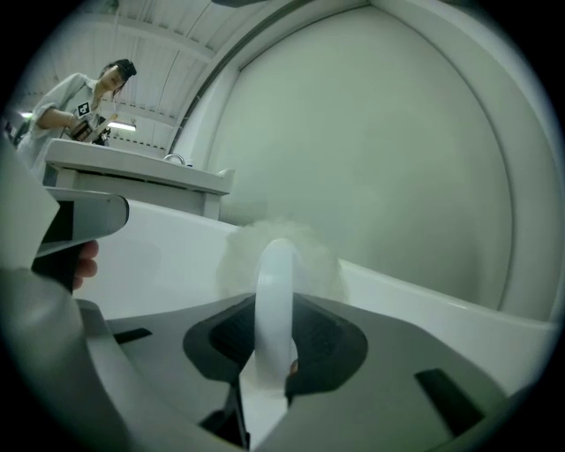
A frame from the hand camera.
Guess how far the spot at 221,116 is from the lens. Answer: 38.5 in
